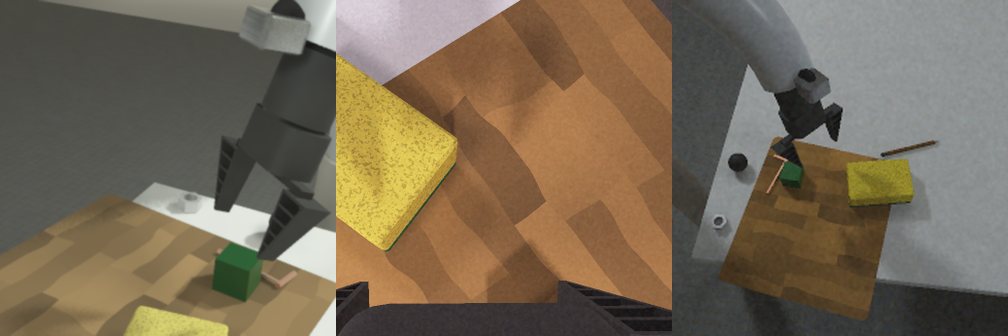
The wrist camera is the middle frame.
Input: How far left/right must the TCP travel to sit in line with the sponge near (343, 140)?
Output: Left by 6.3 cm
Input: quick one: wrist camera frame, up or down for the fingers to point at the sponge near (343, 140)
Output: Up
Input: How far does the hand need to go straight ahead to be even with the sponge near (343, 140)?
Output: 7.6 cm
